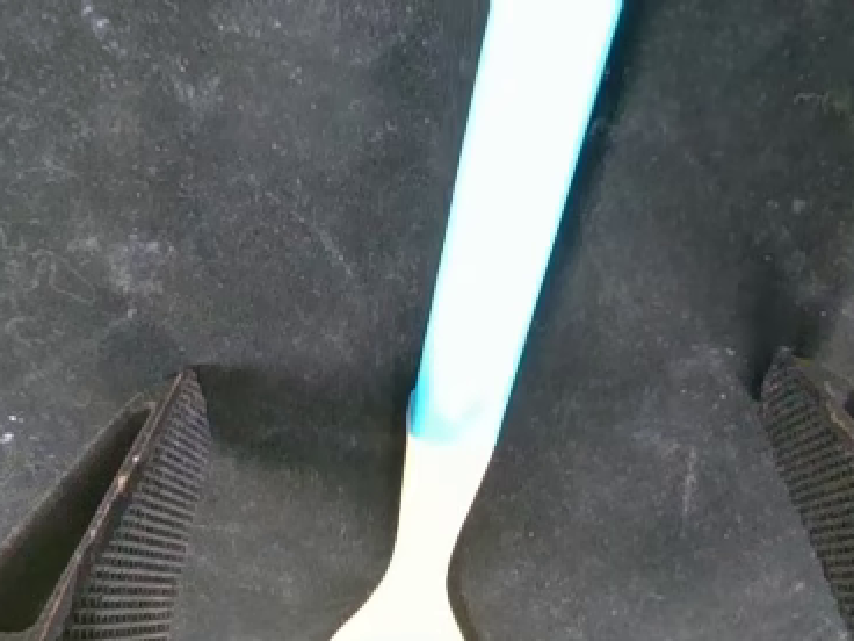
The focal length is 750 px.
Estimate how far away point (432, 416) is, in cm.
11.7
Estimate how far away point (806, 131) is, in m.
0.105
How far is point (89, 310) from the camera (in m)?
0.117
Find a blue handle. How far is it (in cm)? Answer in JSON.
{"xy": [548, 35], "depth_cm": 8.4}
